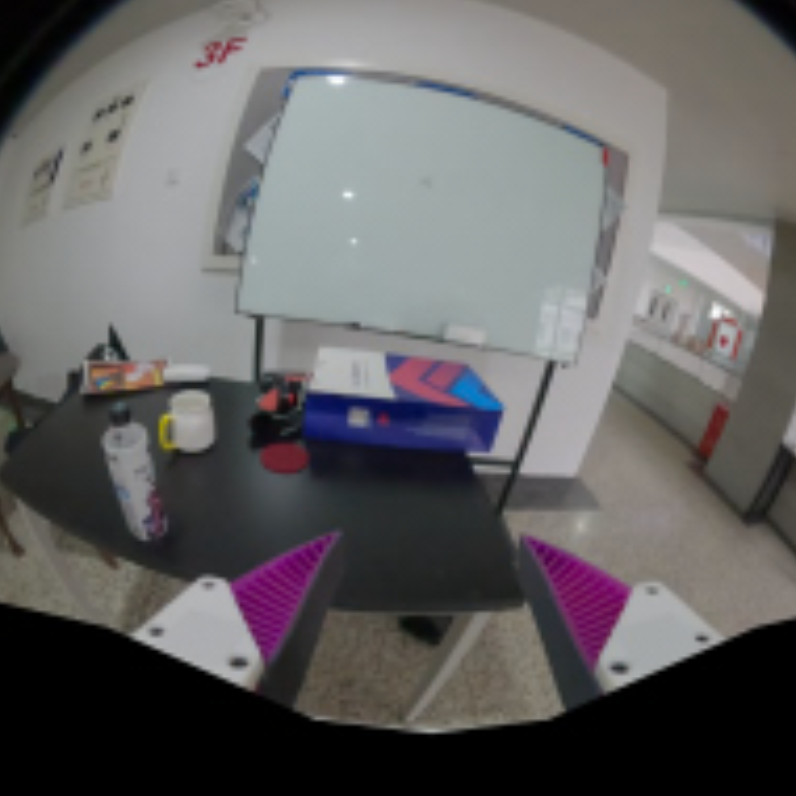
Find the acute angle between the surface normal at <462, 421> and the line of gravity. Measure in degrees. 90
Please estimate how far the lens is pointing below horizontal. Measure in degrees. 22
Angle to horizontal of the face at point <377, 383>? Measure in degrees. 4
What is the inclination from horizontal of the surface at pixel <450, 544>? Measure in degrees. 0
